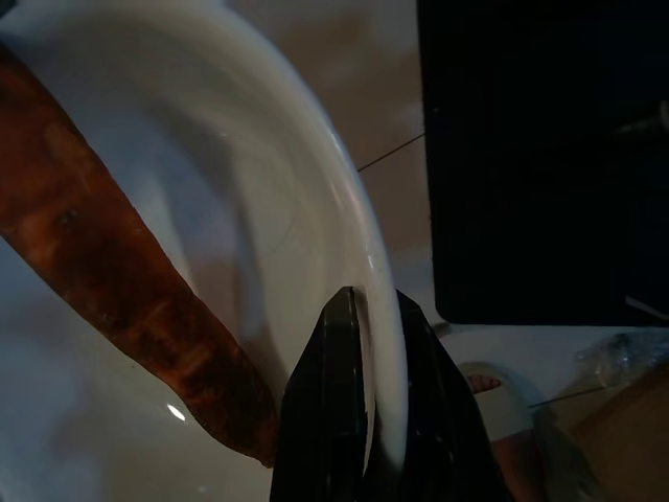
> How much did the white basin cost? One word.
Unknown
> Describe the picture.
A dim view shows dark gripper jaws at the rim of a white basin holding a long reddish-brown item, with a flat black object on the right and a tiled floor below.
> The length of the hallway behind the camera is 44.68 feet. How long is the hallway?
44.68 feet
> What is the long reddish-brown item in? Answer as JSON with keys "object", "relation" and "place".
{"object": "long reddish-brown item", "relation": "in", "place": "white basin"}
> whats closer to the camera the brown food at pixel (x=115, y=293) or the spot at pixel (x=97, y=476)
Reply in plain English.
The brown food at pixel (x=115, y=293) is closer to the camera.
